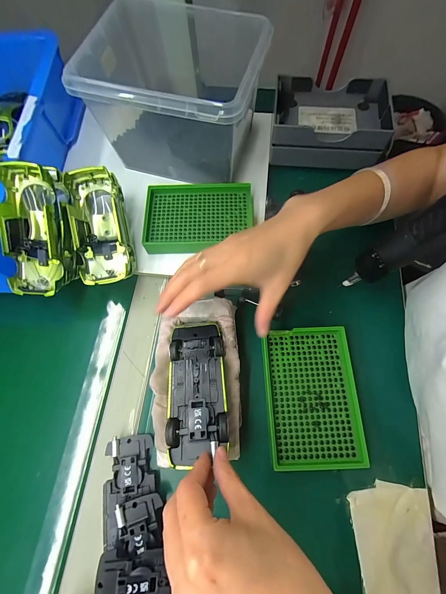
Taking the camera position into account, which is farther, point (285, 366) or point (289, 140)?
point (289, 140)

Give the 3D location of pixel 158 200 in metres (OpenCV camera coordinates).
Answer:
(-0.087, -0.129, 0.353)

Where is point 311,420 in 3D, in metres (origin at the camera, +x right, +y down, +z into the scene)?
(0.092, 0.129, 0.250)

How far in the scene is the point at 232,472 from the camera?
0.18 meters

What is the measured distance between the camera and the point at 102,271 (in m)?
0.31

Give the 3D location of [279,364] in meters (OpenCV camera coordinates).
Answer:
(0.063, 0.076, 0.273)

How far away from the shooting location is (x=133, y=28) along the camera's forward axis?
345mm

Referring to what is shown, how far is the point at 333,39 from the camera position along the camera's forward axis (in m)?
0.72

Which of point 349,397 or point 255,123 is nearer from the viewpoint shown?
point 349,397

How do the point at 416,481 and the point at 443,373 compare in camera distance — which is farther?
the point at 416,481

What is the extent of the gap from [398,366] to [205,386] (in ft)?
0.76

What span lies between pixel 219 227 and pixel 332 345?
20.0cm

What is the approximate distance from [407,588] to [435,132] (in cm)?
119.2

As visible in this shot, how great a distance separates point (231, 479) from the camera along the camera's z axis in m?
0.17

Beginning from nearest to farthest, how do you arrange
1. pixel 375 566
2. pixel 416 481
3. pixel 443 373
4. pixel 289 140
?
1. pixel 443 373
2. pixel 375 566
3. pixel 416 481
4. pixel 289 140

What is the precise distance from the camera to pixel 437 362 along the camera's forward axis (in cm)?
20.0

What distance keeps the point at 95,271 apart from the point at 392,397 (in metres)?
0.38

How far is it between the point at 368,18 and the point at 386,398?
937 millimetres

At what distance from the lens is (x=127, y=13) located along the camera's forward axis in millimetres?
330

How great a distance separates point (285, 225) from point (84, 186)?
0.836 feet

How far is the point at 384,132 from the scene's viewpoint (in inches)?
12.43

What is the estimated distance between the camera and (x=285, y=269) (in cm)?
22.0

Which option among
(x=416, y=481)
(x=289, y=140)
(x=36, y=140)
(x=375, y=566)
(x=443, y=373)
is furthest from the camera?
(x=36, y=140)
